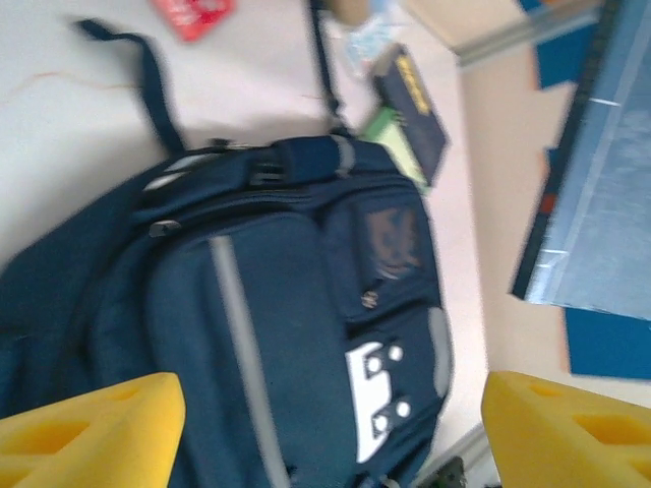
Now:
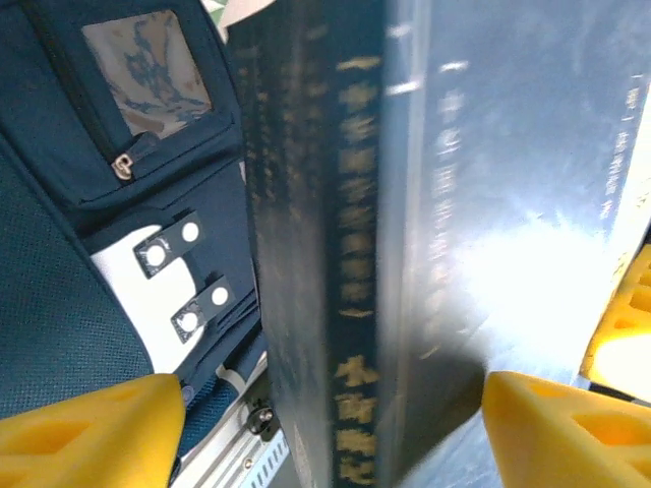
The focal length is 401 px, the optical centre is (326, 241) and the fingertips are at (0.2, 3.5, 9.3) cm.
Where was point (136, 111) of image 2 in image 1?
[381, 265]
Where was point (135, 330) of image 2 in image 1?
[355, 418]
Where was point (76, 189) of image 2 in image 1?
[345, 309]
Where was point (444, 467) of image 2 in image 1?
out of view
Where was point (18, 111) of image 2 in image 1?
[335, 259]
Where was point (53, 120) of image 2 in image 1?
[344, 266]
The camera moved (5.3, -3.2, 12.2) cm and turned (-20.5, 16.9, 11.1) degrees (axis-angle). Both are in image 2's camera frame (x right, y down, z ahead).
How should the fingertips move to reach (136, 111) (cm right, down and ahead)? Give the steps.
In image 1: (381, 265)
Lens distortion: small
With the camera's turn undone = (381, 265) rotated by (20.5, -16.9, -11.1) degrees = (250, 118)
Parallax in x = 250 − 136 = 114 px
Pixels from centre = 250 − 326 = -76 px
Depth = (focal length × move right − pixels from centre × move ahead) ÷ parallax = (401 × 5.3 − (-76) × 12.2) ÷ 114 = (2125.3 − (-927.2)) ÷ 114 = 3052.5 ÷ 114 = 26.8 cm
Right of the camera ≈ -12.8 cm
Down from the camera ≈ -8.8 cm
Offset = (right, down, depth) − fingertips = (-12.8, -8.8, 26.8) − (0.2, 3.5, 9.3) = (-13.0, -12.3, 17.5) cm
Would the fingertips close on that exact spot? no
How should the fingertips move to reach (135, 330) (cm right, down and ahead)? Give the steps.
In image 1: (355, 418)
Lens distortion: small
With the camera's turn undone = (355, 418) rotated by (20.5, -16.9, -11.1) degrees = (255, 268)
Parallax in x = 255 − 135 = 120 px
Pixels from centre = 255 − 326 = -71 px
Depth = (focal length × move right − pixels from centre × move ahead) ÷ parallax = (401 × 5.3 − (-71) × 12.2) ÷ 120 = (2125.3 − (-866.2)) ÷ 120 = 2991.5 ÷ 120 = 24.9 cm
Right of the camera = (x − centre x) × depth ÷ focal length = (135 − 326) × 24.9 ÷ 401 = -11.9 cm
Down from the camera = (y − centre y) × depth ÷ focal length = (330 − 241) × 24.9 ÷ 401 = 5.5 cm
Offset = (right, down, depth) − fingertips = (-11.9, 5.5, 24.9) − (0.2, 3.5, 9.3) = (-12.1, 2.0, 15.6) cm
Would the fingertips close on that exact spot? no
